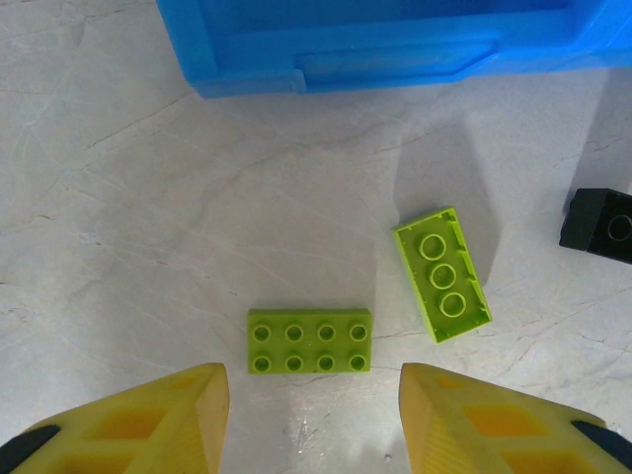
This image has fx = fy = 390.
Prompt: fingers to the upturned lime brick located at (442, 275) how far
Answer in inches.
Response: About 4.8 inches

Prompt: fingers to the lime studded brick located at (309, 341) how far
Answer in inches.
Response: About 4.1 inches

Prompt: fingers to the black brick located at (599, 224) how far
Answer in inches.
Response: About 6.7 inches

